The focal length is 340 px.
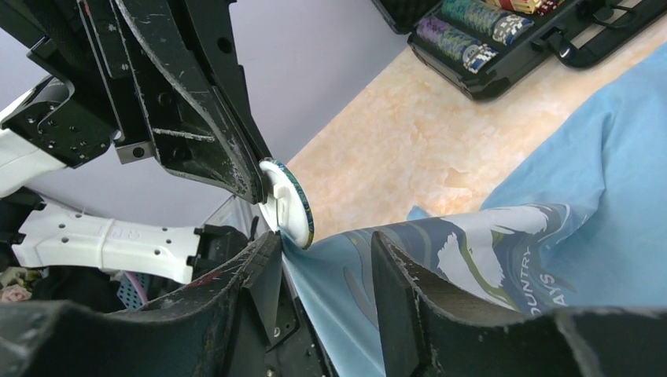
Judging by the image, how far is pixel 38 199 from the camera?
409 millimetres

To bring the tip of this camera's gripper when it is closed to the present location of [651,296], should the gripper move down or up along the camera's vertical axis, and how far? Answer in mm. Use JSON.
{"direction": "down", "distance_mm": 65}

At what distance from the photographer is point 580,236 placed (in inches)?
12.67

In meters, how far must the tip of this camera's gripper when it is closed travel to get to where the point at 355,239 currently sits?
0.02

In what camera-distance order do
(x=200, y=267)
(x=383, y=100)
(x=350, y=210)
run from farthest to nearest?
1. (x=383, y=100)
2. (x=350, y=210)
3. (x=200, y=267)

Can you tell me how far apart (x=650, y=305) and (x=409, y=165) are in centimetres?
30.8

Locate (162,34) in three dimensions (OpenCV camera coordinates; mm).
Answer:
(-76, -69, 150)

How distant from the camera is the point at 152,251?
43.0 centimetres

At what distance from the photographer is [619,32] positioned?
392 millimetres

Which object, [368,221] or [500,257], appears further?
[368,221]

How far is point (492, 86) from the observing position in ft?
1.48

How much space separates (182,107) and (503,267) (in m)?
0.23

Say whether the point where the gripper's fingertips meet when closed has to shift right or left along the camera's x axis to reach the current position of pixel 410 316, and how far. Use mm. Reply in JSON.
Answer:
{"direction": "right", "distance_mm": 20}

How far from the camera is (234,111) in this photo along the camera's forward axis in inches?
6.12

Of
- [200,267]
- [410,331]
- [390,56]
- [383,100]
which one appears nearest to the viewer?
[410,331]

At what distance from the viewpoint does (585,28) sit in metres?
0.42

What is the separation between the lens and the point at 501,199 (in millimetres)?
384

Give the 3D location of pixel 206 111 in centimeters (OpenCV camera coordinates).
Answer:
(-5.6, -3.5, 14.9)

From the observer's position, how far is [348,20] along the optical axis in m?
0.66

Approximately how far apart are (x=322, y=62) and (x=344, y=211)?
329 mm

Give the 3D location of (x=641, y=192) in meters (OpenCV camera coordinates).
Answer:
(0.284, 0.001, 0.310)

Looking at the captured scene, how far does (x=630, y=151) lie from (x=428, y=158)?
226 millimetres

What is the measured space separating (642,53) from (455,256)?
380mm

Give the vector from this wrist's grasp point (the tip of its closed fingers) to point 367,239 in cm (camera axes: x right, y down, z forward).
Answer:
(2.1, 0.4, 2.1)

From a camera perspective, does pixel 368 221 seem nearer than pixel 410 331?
No

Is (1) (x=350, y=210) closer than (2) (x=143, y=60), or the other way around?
(2) (x=143, y=60)

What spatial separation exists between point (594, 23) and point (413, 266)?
49.6cm
